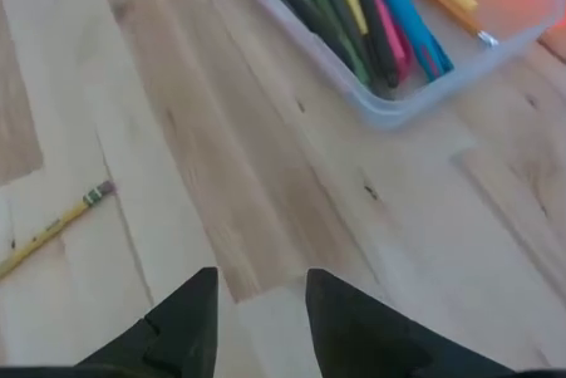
Input: So in this frame, is the gripper off to the right or the left of the pink pen at (403, 58)?
(A) right
(B) left
Output: (B)
Input: Is the blue pen at (431, 55) too far for the gripper's fingertips, given they can travel 400 mm at most?
(A) Yes
(B) No
Output: (B)
Input: Should the gripper move up or down in the image if it needs to get closer to the pink pen at (403, 58)?
(A) up
(B) down
Output: (A)
